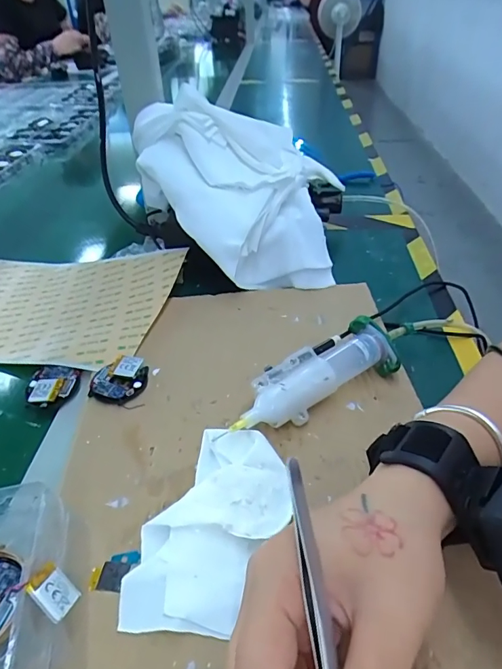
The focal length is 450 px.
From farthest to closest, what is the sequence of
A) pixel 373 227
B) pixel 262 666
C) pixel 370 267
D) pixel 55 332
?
pixel 373 227 > pixel 370 267 > pixel 55 332 > pixel 262 666

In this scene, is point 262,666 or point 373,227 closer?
point 262,666

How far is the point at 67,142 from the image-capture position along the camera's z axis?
3.179ft

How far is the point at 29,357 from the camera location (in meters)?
0.397

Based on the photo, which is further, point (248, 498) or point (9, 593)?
point (248, 498)

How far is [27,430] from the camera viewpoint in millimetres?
346

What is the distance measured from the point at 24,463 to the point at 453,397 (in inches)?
11.71

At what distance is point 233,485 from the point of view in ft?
0.880

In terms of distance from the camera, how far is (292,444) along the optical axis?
1.000 feet

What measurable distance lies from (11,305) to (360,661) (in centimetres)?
46.0

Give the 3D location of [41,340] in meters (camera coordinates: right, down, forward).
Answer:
(-0.195, 0.006, 0.417)

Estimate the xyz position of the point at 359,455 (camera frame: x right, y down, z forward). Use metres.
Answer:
(0.072, 0.080, 0.296)

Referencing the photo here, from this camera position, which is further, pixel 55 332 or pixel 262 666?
pixel 55 332

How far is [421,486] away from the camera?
204mm

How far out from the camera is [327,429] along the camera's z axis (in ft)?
1.022

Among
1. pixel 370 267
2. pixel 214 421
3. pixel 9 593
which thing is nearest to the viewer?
pixel 9 593

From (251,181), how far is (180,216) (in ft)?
0.258

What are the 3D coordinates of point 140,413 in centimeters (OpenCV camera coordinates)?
(-8.2, 5.8, 33.0)

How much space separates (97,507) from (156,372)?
11.9 cm

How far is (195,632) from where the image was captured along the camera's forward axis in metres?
0.218

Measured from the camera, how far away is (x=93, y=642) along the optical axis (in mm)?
221

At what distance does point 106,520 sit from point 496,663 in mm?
211

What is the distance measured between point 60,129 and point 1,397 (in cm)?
86.0
